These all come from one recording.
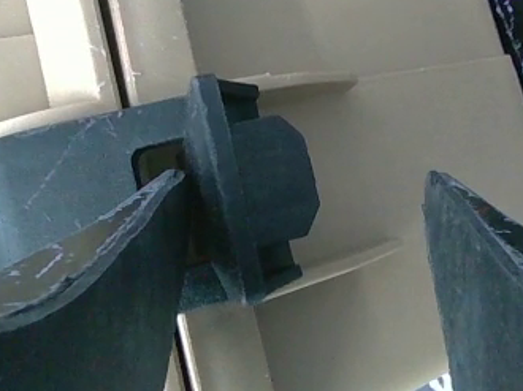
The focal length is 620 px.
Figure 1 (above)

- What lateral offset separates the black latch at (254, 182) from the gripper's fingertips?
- Left by 1.2 centimeters.
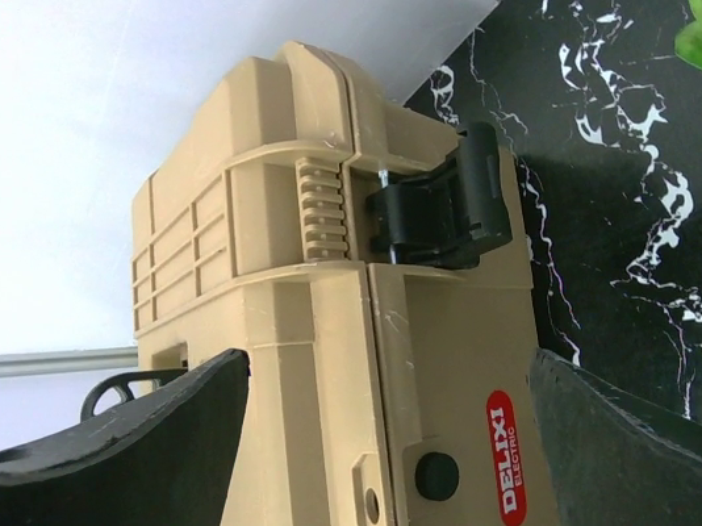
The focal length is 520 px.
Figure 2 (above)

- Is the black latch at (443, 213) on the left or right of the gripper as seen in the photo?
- Right.
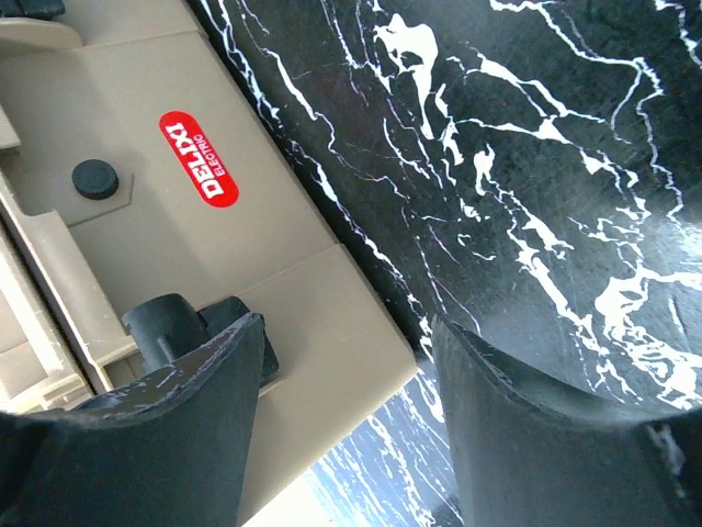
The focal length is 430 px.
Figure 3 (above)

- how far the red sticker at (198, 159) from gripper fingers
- 19.4 centimeters.
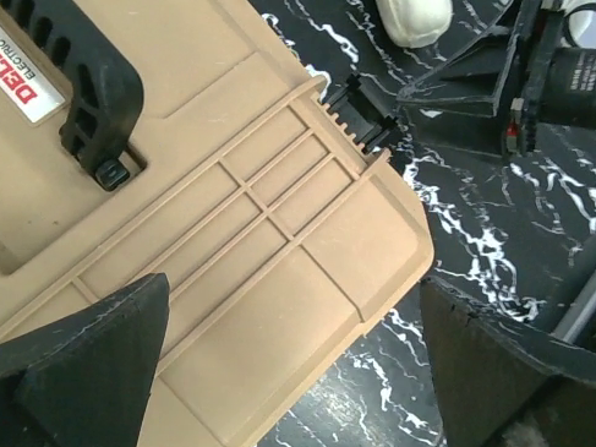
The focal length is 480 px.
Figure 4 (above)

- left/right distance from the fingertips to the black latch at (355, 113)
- Right by 4.2 centimeters.
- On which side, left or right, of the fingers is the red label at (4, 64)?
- Left.
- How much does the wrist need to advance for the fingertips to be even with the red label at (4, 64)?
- 12.6 centimeters.
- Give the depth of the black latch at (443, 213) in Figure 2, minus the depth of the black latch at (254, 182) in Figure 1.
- 11.4 centimeters.
